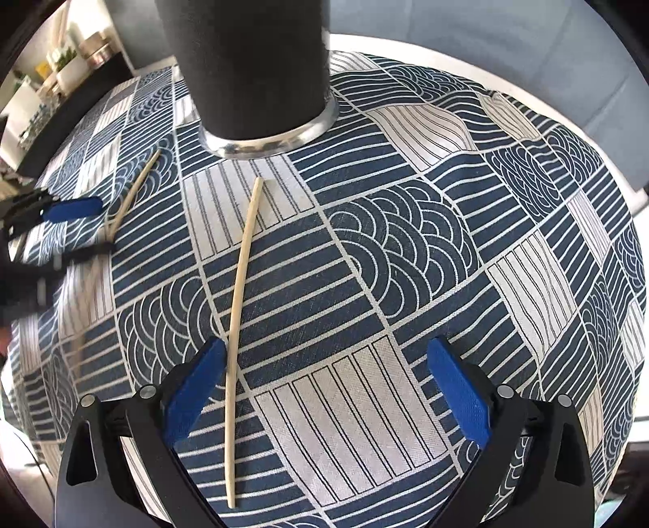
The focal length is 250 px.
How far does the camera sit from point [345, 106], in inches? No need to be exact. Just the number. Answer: 7
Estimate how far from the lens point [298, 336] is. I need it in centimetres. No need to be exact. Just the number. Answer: 12
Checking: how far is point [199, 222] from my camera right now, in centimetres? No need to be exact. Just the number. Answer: 14
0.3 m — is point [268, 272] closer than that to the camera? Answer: yep
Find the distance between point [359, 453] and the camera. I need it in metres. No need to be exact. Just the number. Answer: 0.10
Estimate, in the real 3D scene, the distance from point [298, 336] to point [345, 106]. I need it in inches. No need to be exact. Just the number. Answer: 7
